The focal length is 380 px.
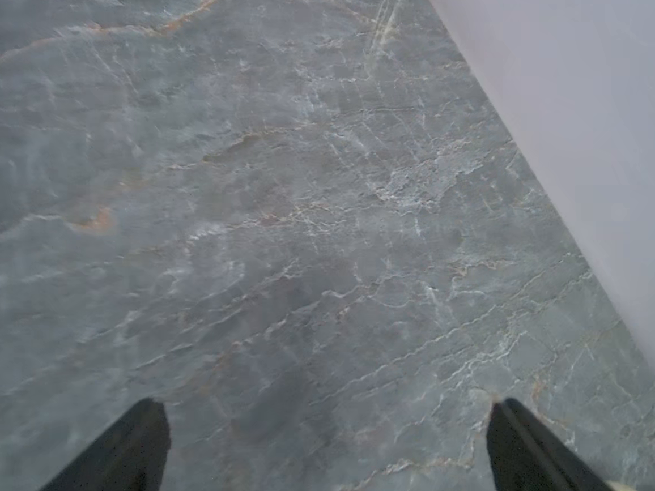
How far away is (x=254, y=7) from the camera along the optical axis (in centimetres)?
32.8

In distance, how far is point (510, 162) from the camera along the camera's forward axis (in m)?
0.32

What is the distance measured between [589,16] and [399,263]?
0.835ft

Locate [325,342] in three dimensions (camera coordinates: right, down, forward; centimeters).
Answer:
(-0.1, 4.8, 21.1)

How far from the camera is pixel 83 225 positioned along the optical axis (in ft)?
0.67

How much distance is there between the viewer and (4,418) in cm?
16.3

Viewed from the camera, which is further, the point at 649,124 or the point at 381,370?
the point at 649,124

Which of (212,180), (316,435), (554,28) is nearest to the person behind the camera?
(316,435)

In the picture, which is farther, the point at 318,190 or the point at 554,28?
the point at 554,28

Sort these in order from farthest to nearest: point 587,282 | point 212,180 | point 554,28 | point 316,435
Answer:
point 554,28, point 587,282, point 212,180, point 316,435

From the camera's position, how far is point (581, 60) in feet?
1.02

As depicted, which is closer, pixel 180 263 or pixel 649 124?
pixel 180 263

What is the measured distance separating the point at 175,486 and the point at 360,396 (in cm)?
9.2

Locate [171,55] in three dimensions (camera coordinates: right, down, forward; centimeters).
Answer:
(-11.8, -13.5, 27.7)

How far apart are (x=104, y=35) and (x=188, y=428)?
0.26m

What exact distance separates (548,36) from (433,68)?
0.10 meters

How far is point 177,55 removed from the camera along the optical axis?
0.911ft

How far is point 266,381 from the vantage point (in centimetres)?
19.6

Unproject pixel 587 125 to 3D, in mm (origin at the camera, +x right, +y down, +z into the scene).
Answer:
(214, -93, 312)

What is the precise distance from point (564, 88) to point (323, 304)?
0.28m

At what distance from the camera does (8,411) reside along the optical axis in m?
0.16

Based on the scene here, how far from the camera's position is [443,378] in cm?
21.9

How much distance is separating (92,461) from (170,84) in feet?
0.81
